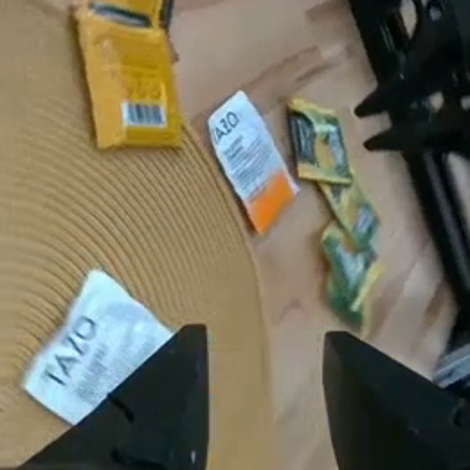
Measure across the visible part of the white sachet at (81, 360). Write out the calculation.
Real span ≈ 6.5 cm
Edge pixels: (43, 405), (134, 300)
Span in the image = √((134 - 43)² + (405 - 300)²) = 139 px
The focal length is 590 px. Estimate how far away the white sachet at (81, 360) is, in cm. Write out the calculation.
Distance = focal length × real span / span in the image = 590 × 6.5 / 139 = 27.6 cm
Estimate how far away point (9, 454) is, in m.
0.230
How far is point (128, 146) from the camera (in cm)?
30.4
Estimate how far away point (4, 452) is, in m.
0.229
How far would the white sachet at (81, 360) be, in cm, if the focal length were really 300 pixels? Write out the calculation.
Distance = focal length × real span / span in the image = 300 × 6.5 / 139 = 14.0 cm
